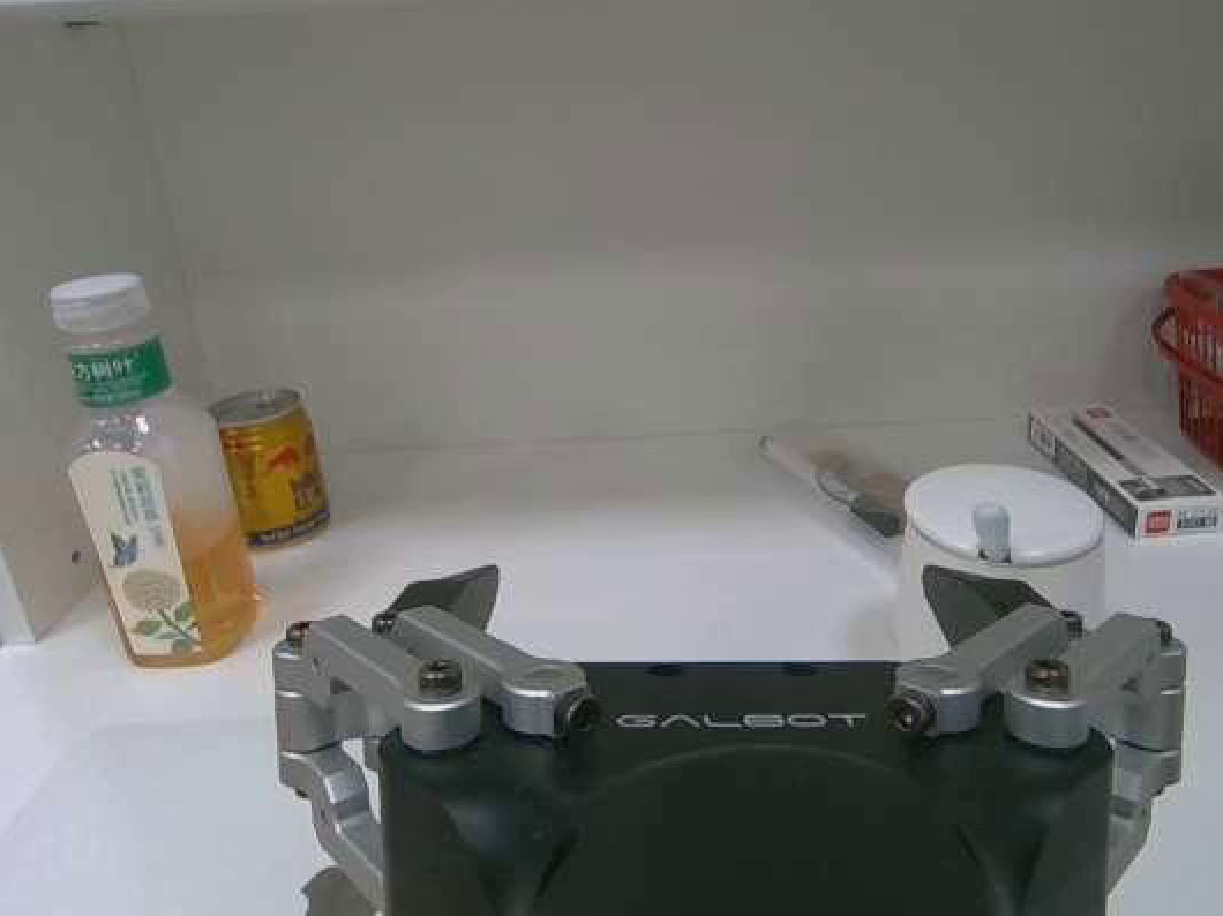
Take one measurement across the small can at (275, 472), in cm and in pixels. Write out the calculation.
Physical size ≈ 10.3 cm
Edge pixels: (254, 390), (294, 542)
Apparent size = √((294 - 254)² + (542 - 390)²) = 157 px
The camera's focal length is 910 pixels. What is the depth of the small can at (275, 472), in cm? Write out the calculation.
Depth = focal length · physical size / apparent size = 910 · 10.3 / 157 = 59.7 cm
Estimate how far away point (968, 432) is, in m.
0.70
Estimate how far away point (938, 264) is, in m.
0.67
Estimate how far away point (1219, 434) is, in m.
0.61
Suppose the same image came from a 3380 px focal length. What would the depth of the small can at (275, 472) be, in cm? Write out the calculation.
Depth = focal length · physical size / apparent size = 3380 · 10.3 / 157 = 221.7 cm
